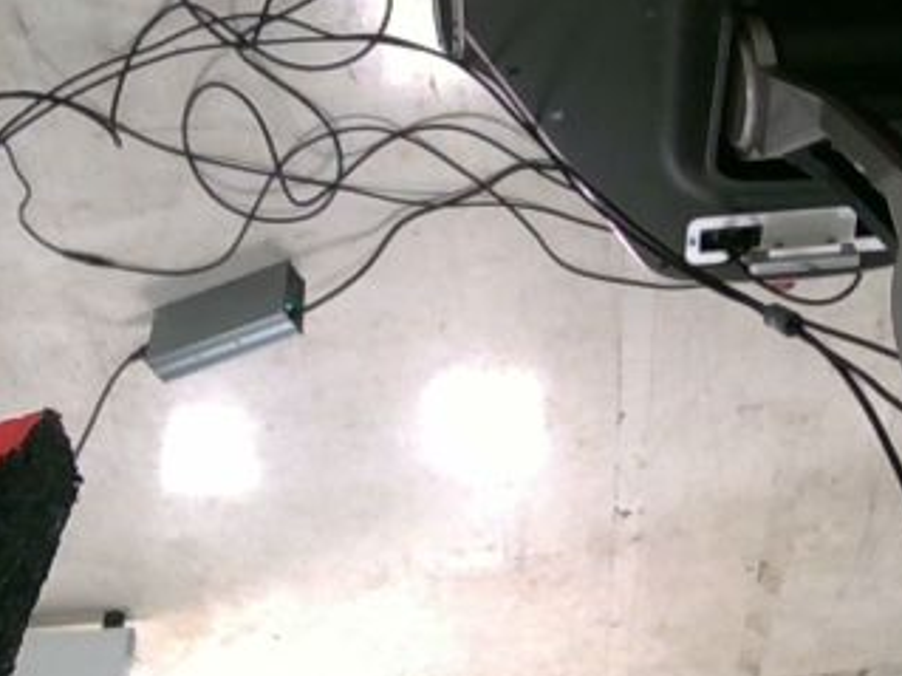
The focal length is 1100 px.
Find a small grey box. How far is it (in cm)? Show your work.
Position in the image: (210, 326)
Opposite edges: (146, 350), (305, 292)
Size in pixels = √((305 − 146)² + (350 − 292)²) = 169 px
True size ≈ 22.2 cm
Depth = focal length × true size / size in pixels = 1100 × 22.2 / 169 = 144.5 cm
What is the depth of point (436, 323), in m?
1.543
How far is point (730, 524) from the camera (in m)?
1.901
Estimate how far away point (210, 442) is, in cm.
167.6
